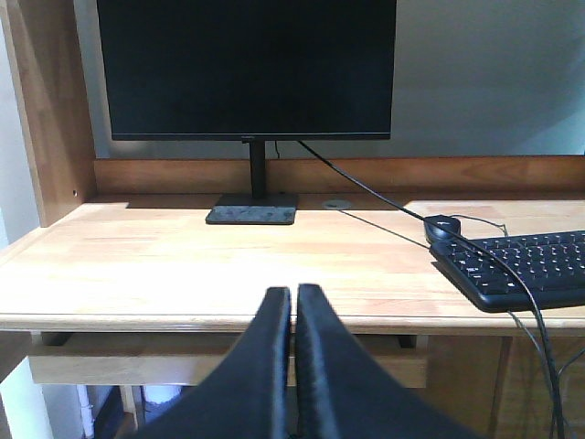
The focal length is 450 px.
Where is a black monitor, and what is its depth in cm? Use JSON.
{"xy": [248, 69], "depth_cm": 85.8}
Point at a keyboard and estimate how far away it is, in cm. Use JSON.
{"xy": [530, 265], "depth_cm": 63.9}
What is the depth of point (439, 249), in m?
0.69
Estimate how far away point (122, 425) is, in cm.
122.9
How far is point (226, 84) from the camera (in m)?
0.87
